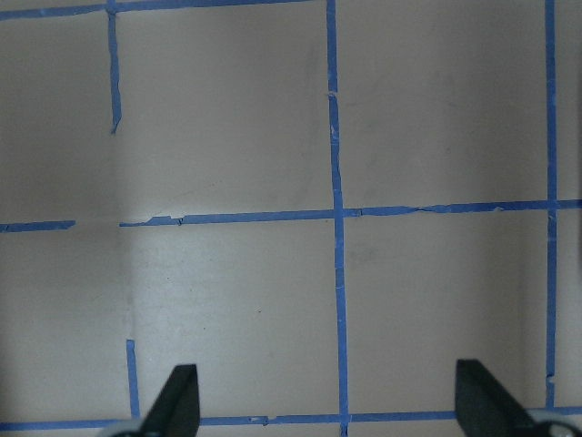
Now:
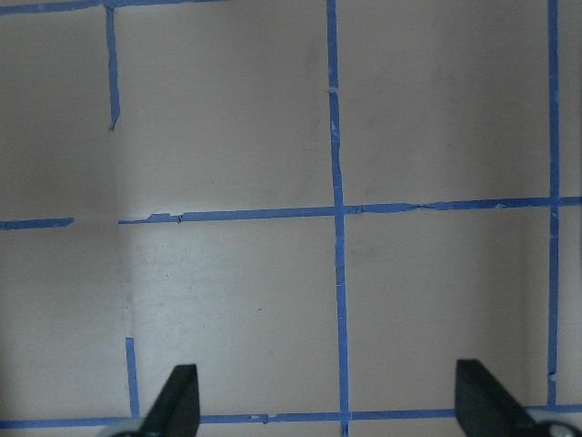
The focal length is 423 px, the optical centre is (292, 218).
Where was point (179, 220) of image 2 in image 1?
[180, 223]
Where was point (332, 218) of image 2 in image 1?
[332, 220]
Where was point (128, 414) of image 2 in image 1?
[128, 416]
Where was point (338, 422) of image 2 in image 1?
[338, 424]
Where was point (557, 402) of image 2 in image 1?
[556, 404]
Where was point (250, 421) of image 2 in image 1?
[250, 422]
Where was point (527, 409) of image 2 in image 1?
[527, 410]
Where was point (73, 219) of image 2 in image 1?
[74, 222]
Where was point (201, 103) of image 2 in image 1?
[202, 107]
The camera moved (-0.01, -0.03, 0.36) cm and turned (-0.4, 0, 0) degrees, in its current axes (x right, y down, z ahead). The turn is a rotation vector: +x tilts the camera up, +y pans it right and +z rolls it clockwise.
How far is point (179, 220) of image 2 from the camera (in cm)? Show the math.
Same point in image 1: (180, 223)
Lens distortion: small
Corrected for the turn = (180, 223) rotated by (0.4, 0, 0) degrees = (180, 220)
Shift in x = 180 - 179 = 1 px, too small to triangulate
Depth by eye ≈ 48.1 cm
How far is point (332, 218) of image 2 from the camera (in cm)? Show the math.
Same point in image 1: (332, 220)
Lens distortion: small
Corrected for the turn = (332, 220) rotated by (0.4, 0, 0) degrees = (332, 217)
Shift in y = 217 - 218 = -1 px, too small to triangulate
Depth by eye ≈ 47.6 cm
